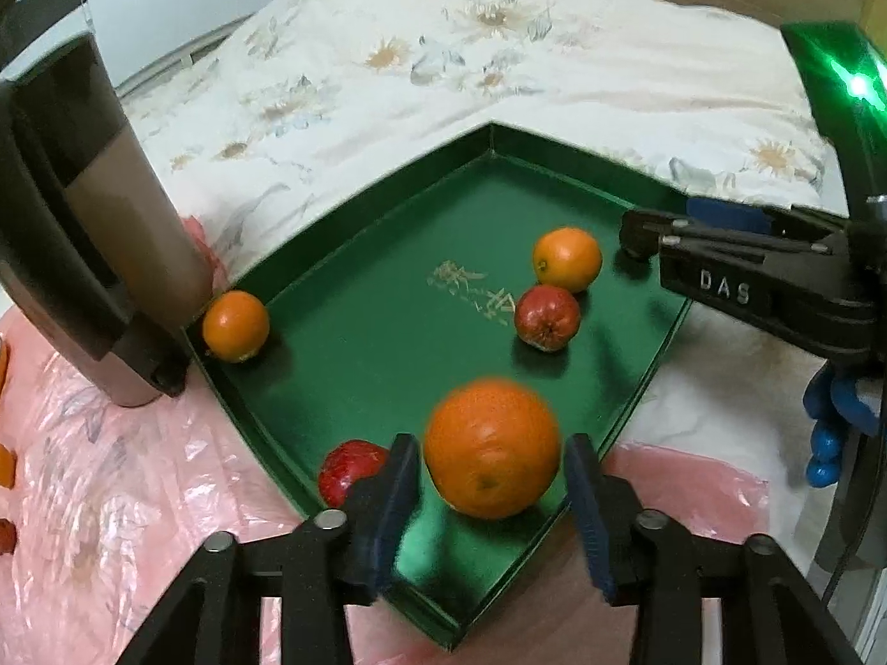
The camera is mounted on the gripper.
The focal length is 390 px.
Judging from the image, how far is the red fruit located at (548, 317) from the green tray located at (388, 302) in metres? about 0.097 meters
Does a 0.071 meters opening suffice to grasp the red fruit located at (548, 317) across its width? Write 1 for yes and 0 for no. 1
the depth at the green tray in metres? about 0.224 meters
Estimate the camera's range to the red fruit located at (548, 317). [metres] about 0.182 meters
